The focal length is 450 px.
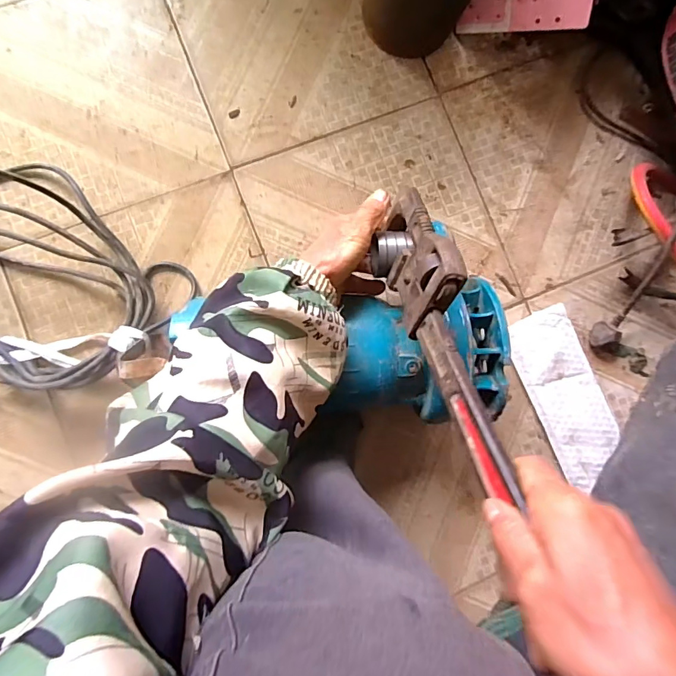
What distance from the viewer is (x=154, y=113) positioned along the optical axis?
533mm

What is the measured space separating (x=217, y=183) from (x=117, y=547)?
0.442 meters

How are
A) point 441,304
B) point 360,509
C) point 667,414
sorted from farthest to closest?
point 667,414 → point 441,304 → point 360,509

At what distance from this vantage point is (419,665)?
0.141 meters

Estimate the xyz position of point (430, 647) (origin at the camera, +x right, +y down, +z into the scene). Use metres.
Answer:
(0.026, 0.088, 0.148)

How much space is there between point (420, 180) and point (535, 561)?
1.511 ft

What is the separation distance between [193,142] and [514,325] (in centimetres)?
48.4

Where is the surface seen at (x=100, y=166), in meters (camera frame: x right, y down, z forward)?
(-0.304, -0.221, 0.528)

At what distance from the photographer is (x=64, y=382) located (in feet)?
1.600

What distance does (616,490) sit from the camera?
1.880ft

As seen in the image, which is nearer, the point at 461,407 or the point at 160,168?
the point at 461,407

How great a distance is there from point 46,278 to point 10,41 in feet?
1.022

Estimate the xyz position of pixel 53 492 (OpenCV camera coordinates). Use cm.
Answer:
(-15.1, 7.8, 24.5)

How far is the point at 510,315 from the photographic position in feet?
1.990

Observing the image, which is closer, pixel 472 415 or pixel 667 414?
pixel 472 415

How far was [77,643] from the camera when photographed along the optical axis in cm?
17.6

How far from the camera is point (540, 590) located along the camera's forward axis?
0.790 ft

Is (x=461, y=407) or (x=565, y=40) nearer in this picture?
(x=461, y=407)

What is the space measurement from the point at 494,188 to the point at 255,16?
401 mm

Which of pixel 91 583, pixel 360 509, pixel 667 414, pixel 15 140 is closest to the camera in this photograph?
pixel 91 583

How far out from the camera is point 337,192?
56.3 cm

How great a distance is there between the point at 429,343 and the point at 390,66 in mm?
415

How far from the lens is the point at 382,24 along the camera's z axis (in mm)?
527
